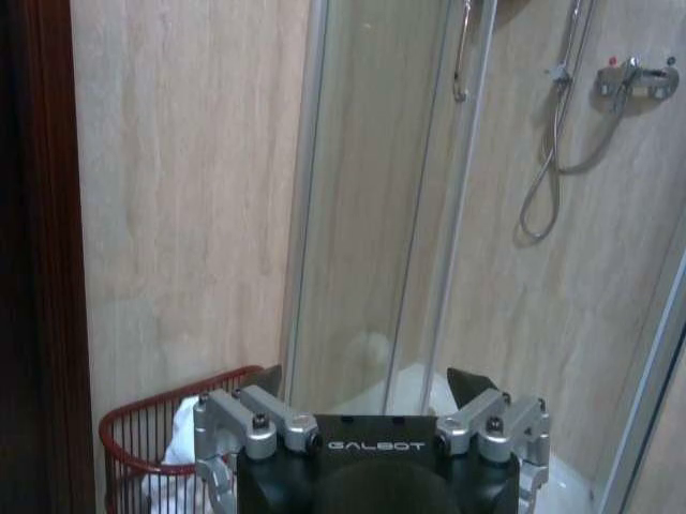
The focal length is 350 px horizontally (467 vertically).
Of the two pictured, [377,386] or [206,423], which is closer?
[206,423]

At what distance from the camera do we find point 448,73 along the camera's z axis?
69.7cm

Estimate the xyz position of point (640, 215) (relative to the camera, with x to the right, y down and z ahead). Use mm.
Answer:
(964, -110, 1154)

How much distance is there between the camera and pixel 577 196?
1.27 meters

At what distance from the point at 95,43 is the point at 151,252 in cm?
33.1

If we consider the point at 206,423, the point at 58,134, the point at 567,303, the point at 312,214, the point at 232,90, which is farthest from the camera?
the point at 567,303

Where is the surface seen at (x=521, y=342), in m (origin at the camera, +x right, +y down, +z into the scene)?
(0.700, 0.248, 1.414)

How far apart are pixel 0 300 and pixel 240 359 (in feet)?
1.73

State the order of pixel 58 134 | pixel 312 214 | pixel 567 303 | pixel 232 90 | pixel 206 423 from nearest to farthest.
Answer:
pixel 206 423 < pixel 58 134 < pixel 232 90 < pixel 312 214 < pixel 567 303

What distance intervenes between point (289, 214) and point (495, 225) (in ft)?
2.95

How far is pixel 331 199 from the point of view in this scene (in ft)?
3.16

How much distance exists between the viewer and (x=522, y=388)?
4.234 feet

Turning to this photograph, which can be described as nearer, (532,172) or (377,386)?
(377,386)

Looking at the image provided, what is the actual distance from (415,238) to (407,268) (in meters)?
0.06

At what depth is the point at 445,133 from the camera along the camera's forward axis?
2.387 ft

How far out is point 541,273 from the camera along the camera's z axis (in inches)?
53.34

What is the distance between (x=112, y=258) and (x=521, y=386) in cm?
143.9

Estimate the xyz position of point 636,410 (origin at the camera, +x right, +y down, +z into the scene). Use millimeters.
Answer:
(688, 270, 836)

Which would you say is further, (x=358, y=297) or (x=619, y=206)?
(x=619, y=206)

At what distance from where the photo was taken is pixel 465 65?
0.69 metres

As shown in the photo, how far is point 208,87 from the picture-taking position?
0.81 metres

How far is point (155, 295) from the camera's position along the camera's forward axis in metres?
0.84

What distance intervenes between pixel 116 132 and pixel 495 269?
4.426 feet
